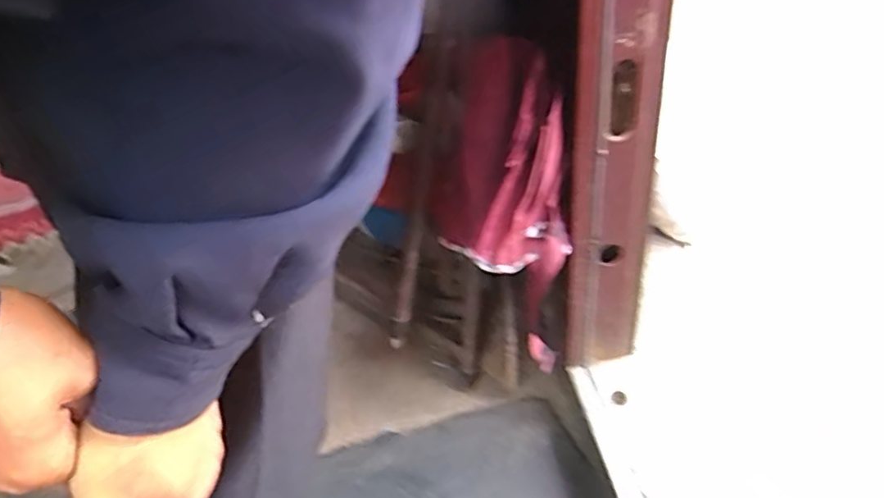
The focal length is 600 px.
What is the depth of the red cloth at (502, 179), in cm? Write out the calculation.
Opposite edges: (515, 36), (532, 323)
Real size ≈ 26.5 cm
Size in the image = √((532 - 515)² + (323 - 36)²) = 288 px
Distance from the camera = focal length · real size / size in the image = 600 · 26.5 / 288 = 55.2 cm
